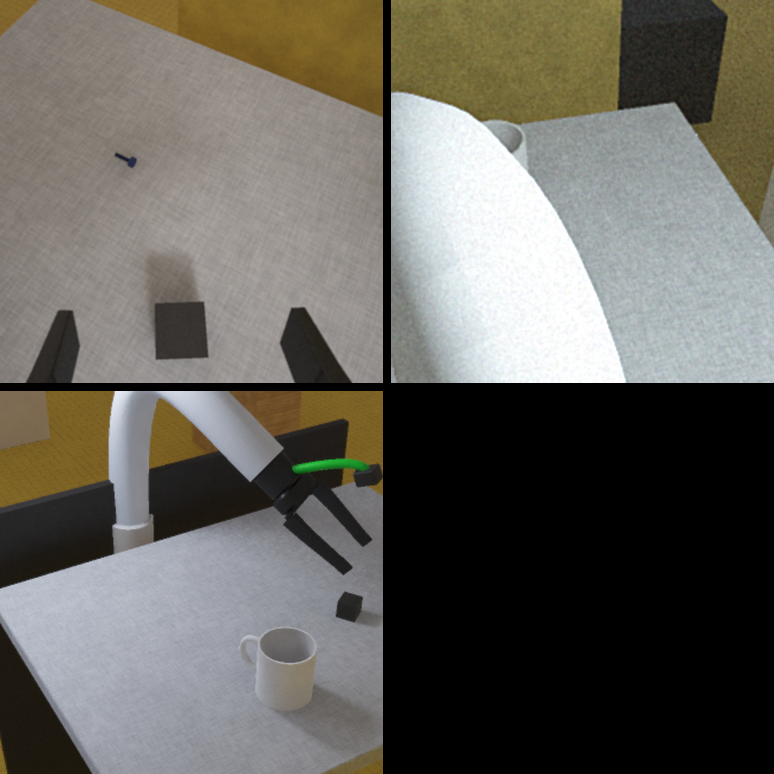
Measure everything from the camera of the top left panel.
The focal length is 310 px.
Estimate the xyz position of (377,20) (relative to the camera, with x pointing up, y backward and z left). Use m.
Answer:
(0.295, -0.557, -0.316)

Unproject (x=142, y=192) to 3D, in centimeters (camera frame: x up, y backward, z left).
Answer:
(-0.1, -26.1, 4.4)

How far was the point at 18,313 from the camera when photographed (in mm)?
217

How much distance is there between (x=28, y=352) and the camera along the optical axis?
0.684 feet

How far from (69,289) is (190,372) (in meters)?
0.105

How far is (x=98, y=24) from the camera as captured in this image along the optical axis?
335 millimetres

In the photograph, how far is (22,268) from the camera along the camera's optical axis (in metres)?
0.230

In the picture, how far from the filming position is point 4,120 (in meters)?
0.280

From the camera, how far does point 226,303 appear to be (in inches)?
9.10

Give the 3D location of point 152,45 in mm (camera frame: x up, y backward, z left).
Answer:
(157, -327, 44)

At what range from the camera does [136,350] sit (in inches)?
8.45

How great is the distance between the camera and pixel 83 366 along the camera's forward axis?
208 millimetres

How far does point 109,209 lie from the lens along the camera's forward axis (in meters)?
0.253
